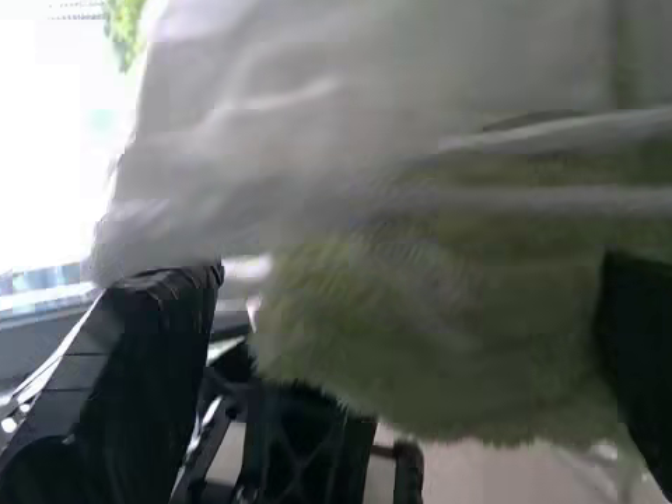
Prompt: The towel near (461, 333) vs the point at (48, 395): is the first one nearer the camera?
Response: no

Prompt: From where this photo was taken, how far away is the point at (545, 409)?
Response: 0.094 metres

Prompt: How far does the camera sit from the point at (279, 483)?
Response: 0.124 metres

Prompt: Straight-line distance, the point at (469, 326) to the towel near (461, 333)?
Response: 0.002 metres

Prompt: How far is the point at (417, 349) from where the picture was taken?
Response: 0.091 metres

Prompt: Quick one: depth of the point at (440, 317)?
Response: 0.088 metres

